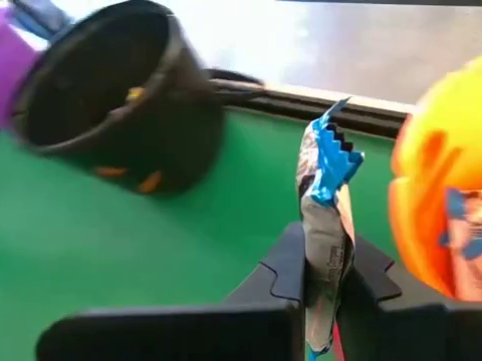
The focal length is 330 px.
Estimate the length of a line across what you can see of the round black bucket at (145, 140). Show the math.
Physical size ≈ 19.2 cm
Edges: (42, 56), (222, 127)
Size in the image = √((222 − 42)² + (127 − 56)²) = 193 px
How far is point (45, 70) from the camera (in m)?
0.326
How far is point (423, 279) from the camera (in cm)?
13.5
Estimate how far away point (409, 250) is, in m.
0.142
